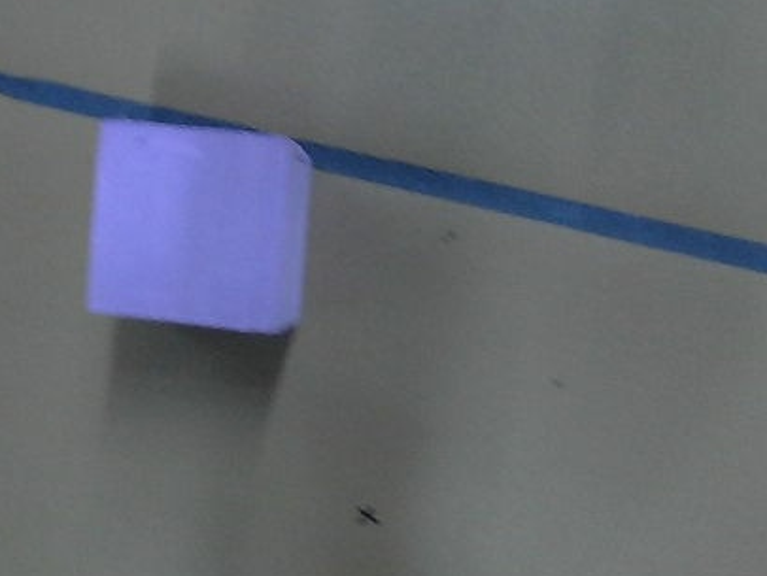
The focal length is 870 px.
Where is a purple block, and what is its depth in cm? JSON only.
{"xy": [199, 208], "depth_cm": 26.8}
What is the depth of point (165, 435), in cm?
32.9
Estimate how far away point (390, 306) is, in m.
0.320
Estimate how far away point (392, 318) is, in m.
0.320
